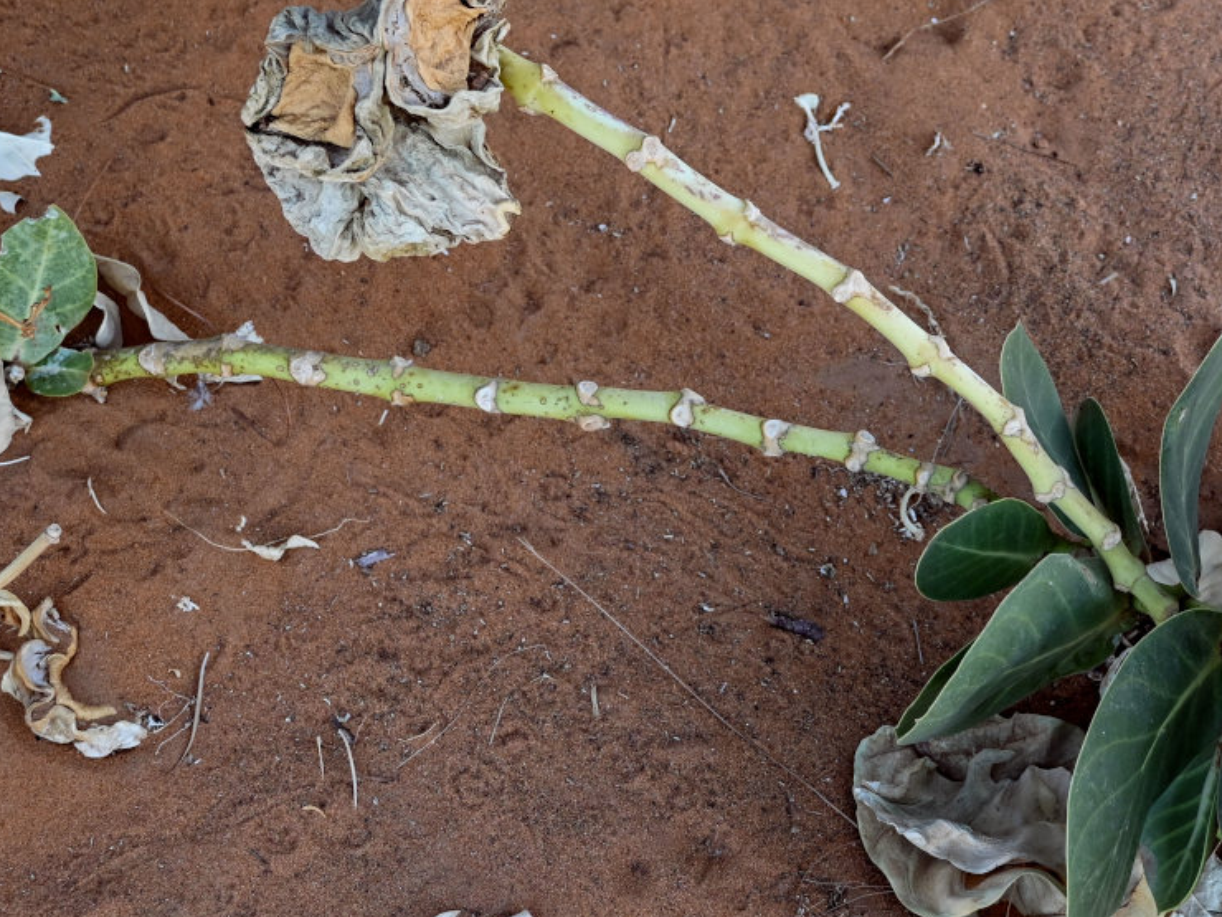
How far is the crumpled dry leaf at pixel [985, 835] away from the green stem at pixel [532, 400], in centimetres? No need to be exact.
Close to 26 cm.

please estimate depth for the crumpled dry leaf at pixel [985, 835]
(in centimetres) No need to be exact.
About 73 cm.

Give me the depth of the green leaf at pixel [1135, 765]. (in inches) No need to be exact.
It's about 26 in away.

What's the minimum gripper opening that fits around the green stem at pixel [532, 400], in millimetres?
About 13 mm, judging by the image.

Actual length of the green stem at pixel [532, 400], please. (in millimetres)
Around 376 mm long.

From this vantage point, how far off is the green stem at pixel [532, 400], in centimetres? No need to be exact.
The green stem at pixel [532, 400] sits about 71 cm away.

